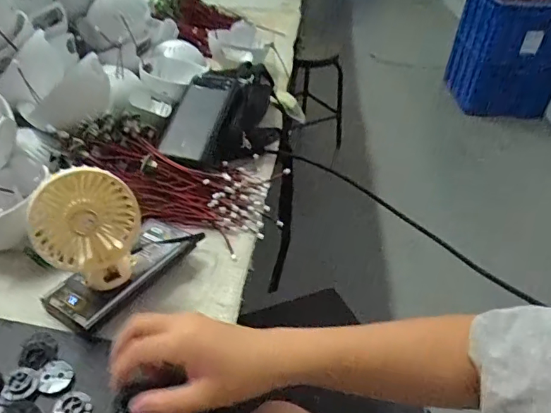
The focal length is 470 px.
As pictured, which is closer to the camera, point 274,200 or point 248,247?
point 248,247

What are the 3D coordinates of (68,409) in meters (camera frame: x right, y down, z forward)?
(-0.158, 0.155, 0.338)

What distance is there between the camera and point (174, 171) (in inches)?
22.31

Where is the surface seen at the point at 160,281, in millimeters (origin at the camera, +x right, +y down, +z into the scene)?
(-114, 75, 452)

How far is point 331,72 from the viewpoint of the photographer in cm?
205.6

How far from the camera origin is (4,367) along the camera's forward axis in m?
0.356

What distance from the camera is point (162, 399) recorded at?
315mm

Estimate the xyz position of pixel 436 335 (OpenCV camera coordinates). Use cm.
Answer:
(13.1, 10.7, 39.5)

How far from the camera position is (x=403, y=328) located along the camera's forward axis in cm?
40.0

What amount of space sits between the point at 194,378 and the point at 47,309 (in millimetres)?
181

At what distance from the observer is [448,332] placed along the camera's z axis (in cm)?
39.7

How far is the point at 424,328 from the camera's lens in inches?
15.79

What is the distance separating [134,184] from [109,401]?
0.267m

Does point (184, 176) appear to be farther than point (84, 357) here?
Yes

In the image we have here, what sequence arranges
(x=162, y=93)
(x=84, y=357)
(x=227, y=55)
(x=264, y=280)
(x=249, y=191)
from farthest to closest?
(x=264, y=280) > (x=227, y=55) > (x=162, y=93) > (x=249, y=191) > (x=84, y=357)

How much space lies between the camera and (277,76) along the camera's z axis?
95.9 cm

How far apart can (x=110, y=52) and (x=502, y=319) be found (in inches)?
26.02

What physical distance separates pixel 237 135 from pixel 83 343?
1.161ft

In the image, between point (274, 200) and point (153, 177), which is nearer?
point (153, 177)

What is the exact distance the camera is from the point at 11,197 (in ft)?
1.665

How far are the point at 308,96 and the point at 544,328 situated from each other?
6.658 ft

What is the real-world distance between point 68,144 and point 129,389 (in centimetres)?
30.5

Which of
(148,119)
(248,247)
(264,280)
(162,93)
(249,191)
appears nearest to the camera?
(248,247)
